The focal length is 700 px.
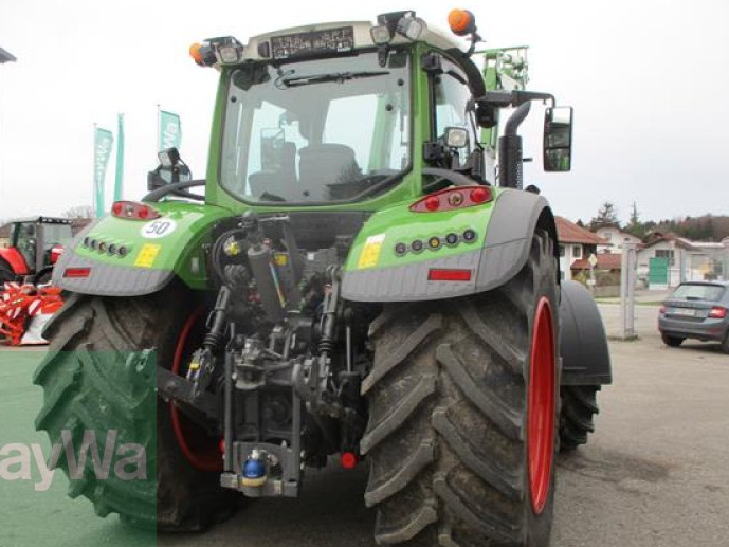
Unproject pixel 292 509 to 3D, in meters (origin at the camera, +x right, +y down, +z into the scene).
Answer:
(-0.42, 1.38, 4.08)

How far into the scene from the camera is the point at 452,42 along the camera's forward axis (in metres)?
4.01

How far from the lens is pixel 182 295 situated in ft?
11.8

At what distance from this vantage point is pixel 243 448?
3153 mm

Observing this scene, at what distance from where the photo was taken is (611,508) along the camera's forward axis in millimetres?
4340

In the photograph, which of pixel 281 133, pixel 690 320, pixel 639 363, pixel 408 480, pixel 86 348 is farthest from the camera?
pixel 690 320

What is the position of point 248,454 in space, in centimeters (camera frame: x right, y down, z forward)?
(-52, 81, 314)

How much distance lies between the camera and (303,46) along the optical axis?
390cm

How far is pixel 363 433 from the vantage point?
3.30 meters

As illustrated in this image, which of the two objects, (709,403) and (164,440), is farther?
(709,403)

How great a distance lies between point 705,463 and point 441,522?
3.58 metres

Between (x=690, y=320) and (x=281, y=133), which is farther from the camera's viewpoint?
(x=690, y=320)

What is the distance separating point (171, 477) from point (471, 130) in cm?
266

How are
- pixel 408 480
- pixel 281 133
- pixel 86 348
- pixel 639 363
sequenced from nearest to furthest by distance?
pixel 408 480 → pixel 86 348 → pixel 281 133 → pixel 639 363

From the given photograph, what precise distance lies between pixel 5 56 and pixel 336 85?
30226 mm

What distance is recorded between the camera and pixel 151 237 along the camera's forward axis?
136 inches

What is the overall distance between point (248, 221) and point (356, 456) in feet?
4.01

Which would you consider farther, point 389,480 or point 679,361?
point 679,361

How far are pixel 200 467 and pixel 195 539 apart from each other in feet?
1.20

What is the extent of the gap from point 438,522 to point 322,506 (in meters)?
1.53

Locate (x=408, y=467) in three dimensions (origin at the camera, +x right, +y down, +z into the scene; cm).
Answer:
(17, 76, 276)

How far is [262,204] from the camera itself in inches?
155

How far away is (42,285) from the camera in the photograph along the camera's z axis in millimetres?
16102
